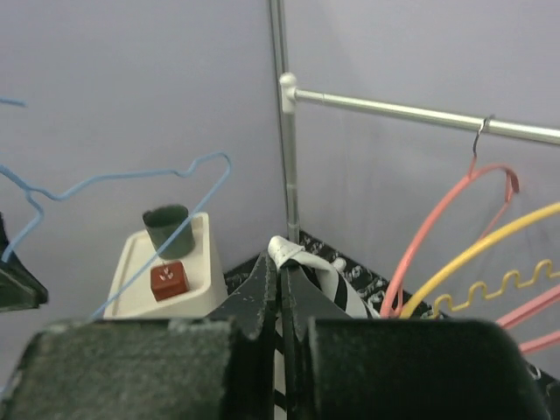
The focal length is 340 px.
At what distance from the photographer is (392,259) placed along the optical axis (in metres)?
0.910

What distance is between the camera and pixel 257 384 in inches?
2.20

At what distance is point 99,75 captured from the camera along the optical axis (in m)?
0.665

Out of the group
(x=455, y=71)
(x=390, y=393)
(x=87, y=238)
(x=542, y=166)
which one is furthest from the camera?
(x=87, y=238)

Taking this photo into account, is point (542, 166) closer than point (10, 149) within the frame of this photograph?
Yes

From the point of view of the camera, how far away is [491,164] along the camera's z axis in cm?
61.3

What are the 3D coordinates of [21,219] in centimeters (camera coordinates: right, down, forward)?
(-51.3, 1.1, 66.3)

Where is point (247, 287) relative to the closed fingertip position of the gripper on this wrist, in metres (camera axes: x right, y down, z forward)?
(-0.009, 0.002, -0.048)

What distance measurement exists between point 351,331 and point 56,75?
77.2 centimetres

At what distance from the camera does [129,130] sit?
0.737 metres

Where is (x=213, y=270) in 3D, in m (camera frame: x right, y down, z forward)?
(-0.139, 0.114, 0.684)

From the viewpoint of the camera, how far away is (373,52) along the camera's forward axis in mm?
711

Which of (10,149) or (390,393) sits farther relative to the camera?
(10,149)

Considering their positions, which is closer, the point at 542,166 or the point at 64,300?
the point at 542,166

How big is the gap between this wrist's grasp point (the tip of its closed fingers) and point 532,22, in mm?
587

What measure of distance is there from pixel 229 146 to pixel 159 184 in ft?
0.685

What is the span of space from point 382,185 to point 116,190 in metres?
0.617

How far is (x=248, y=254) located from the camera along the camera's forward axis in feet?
3.633

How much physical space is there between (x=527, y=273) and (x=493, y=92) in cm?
34.7

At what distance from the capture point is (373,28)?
2.264ft

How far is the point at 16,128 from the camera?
613 millimetres

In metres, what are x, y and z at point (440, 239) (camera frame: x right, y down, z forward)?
(0.353, 0.057, 0.766)

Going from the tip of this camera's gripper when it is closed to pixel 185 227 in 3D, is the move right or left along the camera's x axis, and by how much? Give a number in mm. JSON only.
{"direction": "left", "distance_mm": 199}

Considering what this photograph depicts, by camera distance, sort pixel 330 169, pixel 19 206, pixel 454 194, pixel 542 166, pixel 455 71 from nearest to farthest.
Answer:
pixel 454 194
pixel 542 166
pixel 455 71
pixel 19 206
pixel 330 169

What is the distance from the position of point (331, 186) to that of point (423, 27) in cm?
46.2

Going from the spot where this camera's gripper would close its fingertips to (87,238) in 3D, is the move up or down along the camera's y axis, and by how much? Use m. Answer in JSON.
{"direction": "down", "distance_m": 0.036}

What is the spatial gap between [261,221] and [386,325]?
3.478 ft
